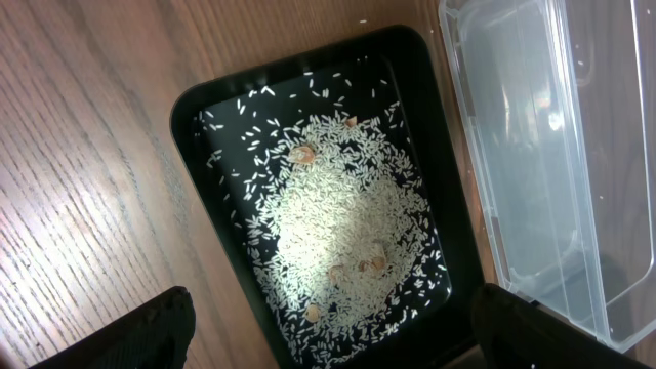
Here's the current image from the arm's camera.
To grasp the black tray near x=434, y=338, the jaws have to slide right.
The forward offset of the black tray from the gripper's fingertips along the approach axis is 15.4 cm.
